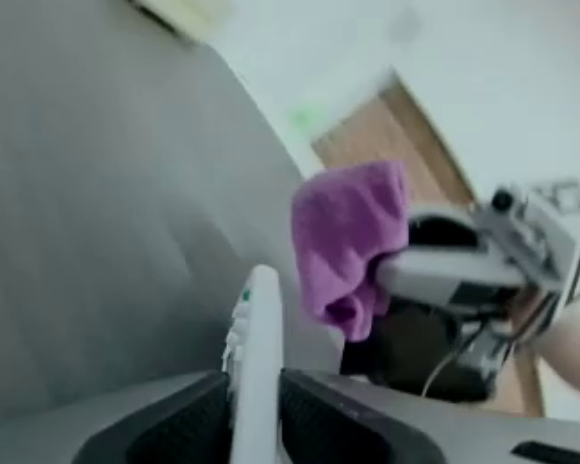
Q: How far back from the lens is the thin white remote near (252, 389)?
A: about 9.9 cm
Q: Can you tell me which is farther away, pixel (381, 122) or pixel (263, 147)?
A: pixel (381, 122)
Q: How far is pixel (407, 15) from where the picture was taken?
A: about 118.9 cm
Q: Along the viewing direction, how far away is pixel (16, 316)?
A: about 6.3 cm
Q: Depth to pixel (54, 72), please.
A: about 13.0 cm
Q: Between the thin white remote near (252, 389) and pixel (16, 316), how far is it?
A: about 9.5 cm
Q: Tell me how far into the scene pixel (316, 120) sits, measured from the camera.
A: about 154.5 cm
